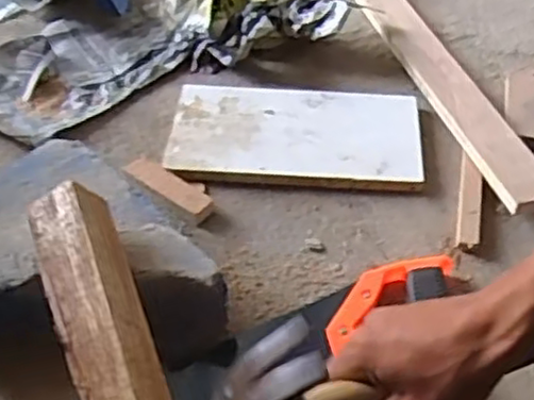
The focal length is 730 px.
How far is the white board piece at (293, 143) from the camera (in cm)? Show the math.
Endpoints: (168, 137), (424, 152)
True span ≈ 28.3 cm
Apparent span = √((424 − 168)² + (152 − 137)²) = 256 px
Distance = focal length × true span ÷ apparent span = 730 × 28.3 ÷ 256 = 80.7 cm
